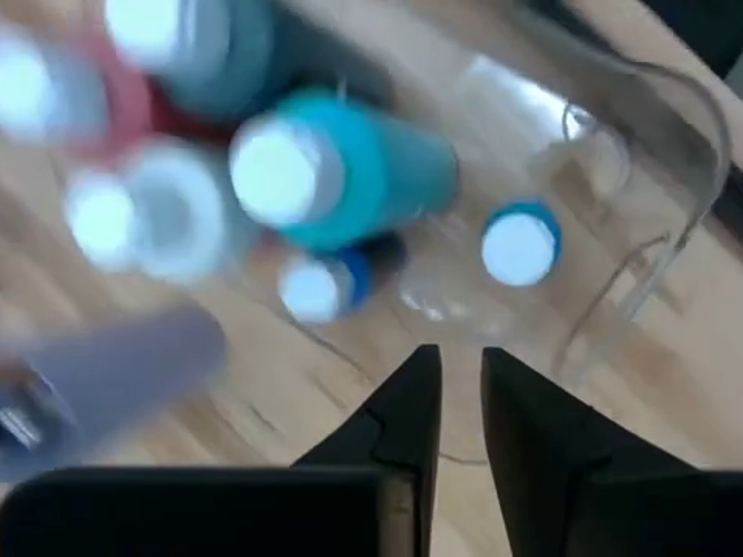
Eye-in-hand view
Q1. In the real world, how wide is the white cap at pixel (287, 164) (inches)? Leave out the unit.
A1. 1.3

